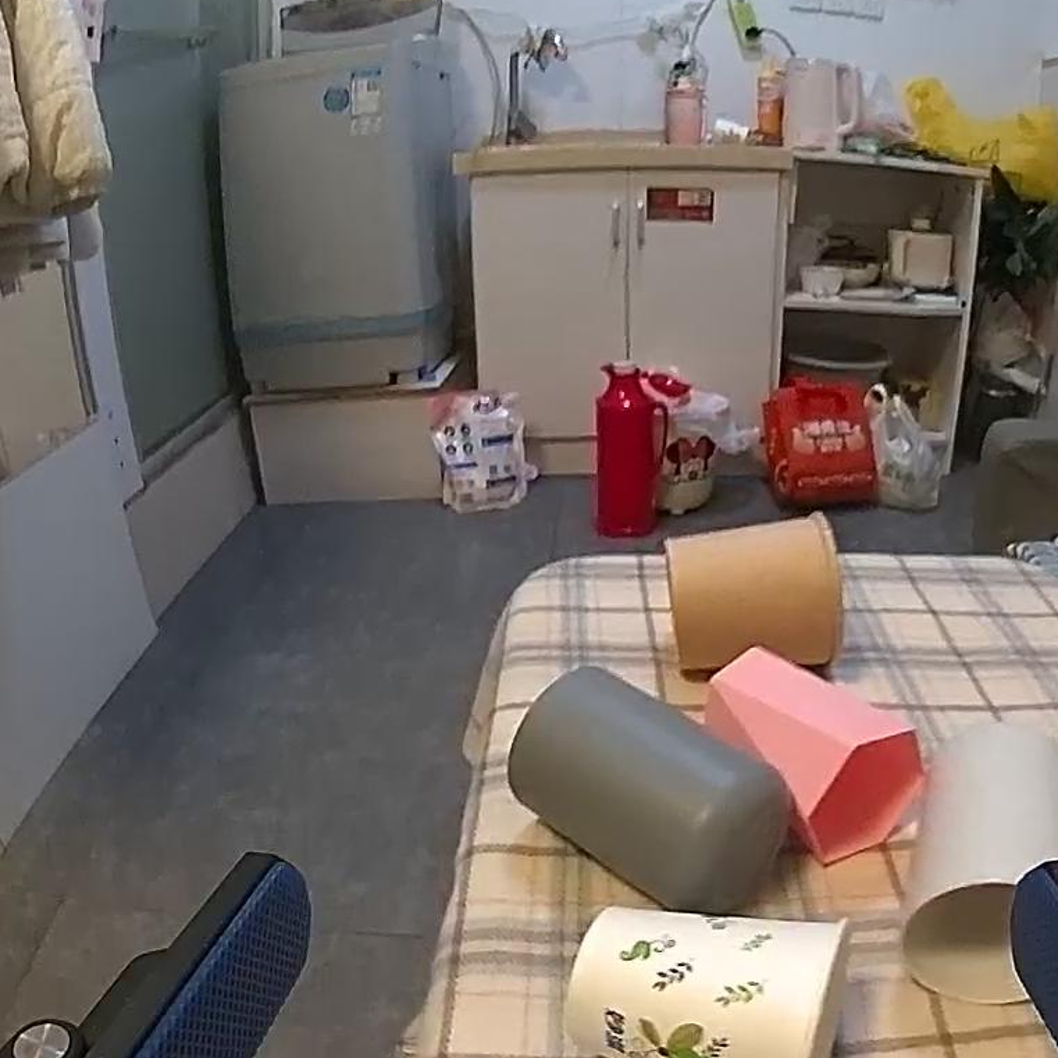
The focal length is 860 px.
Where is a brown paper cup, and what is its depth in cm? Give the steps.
Location: (770, 581)
Edges: (671, 608), (840, 588)
Apparent span = √((840 - 671)² + (608 - 588)²) = 170 px
True span ≈ 8.8 cm
Distance from the camera = focal length · true span / apparent span = 860 · 8.8 / 170 = 44.5 cm
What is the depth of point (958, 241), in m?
1.899
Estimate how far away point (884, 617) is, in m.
0.534
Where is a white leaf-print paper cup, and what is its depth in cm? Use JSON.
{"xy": [725, 1008], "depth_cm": 23.5}
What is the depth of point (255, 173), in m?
1.547
